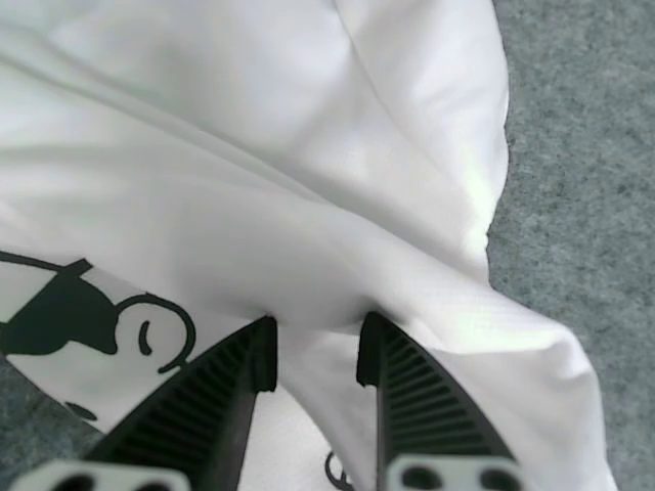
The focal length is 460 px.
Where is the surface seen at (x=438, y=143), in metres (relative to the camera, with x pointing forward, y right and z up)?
(0.141, 0.036, 0.029)

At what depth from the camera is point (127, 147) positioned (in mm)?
140

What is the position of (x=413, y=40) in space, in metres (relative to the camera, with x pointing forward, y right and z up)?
(0.152, 0.030, 0.065)

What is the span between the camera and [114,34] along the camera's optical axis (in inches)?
5.74

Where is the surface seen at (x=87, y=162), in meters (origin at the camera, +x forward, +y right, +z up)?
(0.138, -0.069, 0.023)

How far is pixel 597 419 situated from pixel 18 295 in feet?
0.556

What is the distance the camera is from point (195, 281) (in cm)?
14.1

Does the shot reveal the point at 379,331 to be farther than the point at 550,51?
No

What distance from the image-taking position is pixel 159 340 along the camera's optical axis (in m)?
0.139

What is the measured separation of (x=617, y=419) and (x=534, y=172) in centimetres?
8.8

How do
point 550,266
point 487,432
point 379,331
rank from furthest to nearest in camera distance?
point 550,266
point 379,331
point 487,432

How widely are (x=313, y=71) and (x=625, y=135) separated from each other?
0.111 metres

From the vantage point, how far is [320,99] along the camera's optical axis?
0.146 meters

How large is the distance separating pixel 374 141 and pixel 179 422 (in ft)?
0.318

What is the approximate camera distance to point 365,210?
144mm

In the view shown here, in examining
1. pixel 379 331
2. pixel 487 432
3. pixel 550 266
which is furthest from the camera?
pixel 550 266

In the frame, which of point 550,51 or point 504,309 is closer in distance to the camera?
point 504,309

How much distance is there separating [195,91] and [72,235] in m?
0.057

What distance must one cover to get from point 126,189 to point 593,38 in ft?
0.551

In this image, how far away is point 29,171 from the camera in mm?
136

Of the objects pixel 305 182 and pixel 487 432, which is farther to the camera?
pixel 305 182

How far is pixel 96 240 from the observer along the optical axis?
13.9 centimetres

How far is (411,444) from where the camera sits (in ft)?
0.276
